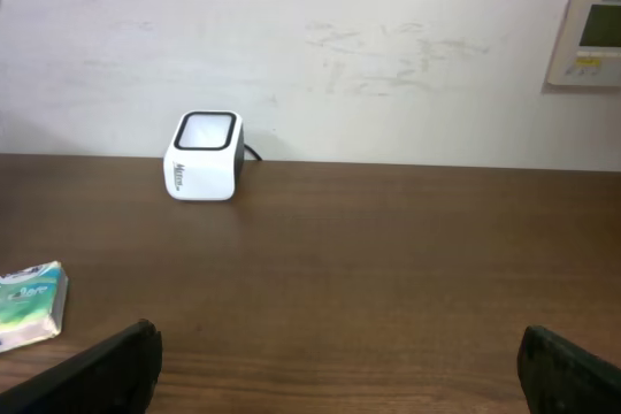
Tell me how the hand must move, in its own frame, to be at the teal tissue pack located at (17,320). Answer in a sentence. Move the gripper 24.4 cm to the left, 12.4 cm down and 14.5 cm forward.
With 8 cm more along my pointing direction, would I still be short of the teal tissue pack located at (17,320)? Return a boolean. true
